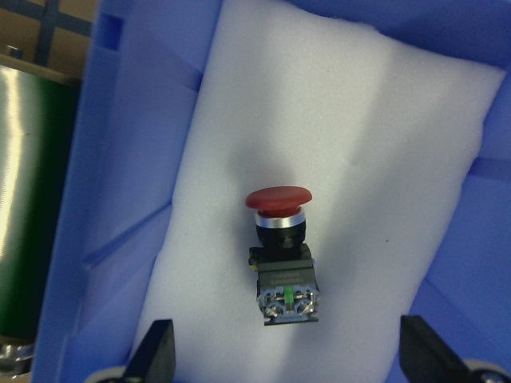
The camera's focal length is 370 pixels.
Q: Work out how far left or right the blue bin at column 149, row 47 is from the claw.
A: That's 52 mm to the left.
Q: would 100 mm of forward travel leave the gripper short of the red button
Yes or no?
A: No.
